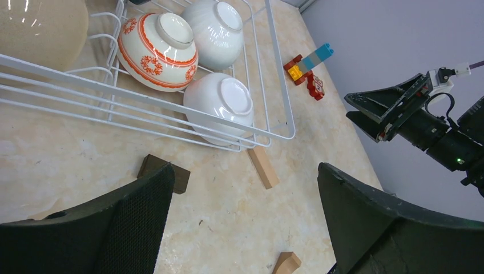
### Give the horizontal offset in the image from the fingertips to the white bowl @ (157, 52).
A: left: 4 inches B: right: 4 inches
A

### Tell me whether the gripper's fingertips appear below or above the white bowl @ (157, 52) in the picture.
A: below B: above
A

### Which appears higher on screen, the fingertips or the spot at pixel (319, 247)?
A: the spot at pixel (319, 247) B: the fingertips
B

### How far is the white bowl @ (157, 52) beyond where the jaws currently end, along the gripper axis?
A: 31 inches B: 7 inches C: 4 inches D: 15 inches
B

